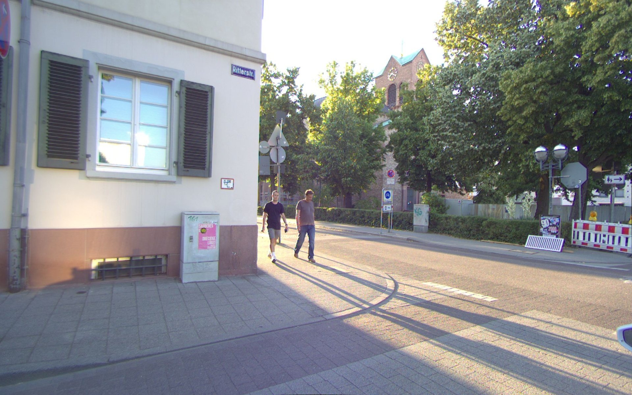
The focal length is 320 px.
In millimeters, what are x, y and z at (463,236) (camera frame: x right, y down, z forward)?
(6670, 1610, 14841)

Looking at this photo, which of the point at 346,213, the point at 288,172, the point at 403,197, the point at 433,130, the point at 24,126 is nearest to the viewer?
the point at 24,126

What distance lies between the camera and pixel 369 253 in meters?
9.86

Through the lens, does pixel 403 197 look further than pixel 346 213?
Yes

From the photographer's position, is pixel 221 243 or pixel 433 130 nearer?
pixel 221 243

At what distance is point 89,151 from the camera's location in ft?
16.5

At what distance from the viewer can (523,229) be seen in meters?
13.2

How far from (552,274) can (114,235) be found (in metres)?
8.60

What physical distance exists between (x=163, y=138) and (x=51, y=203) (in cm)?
193

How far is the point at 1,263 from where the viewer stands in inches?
179

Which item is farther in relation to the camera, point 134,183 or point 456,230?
point 456,230

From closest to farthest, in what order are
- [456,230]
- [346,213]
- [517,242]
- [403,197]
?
[517,242], [456,230], [346,213], [403,197]

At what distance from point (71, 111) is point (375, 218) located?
17.1 metres

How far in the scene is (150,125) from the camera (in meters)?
6.01

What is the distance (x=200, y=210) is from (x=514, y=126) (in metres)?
15.0

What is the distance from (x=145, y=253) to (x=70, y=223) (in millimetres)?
1154

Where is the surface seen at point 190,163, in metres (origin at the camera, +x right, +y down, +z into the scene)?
(-2.26, -0.61, 5.73)

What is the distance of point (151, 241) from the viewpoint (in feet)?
18.1

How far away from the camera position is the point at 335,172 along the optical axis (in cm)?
2484

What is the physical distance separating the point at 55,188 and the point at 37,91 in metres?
1.36

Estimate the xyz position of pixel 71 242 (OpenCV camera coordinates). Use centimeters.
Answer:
(-376, 62, 493)

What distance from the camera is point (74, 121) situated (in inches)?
193

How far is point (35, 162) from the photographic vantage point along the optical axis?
15.3 ft
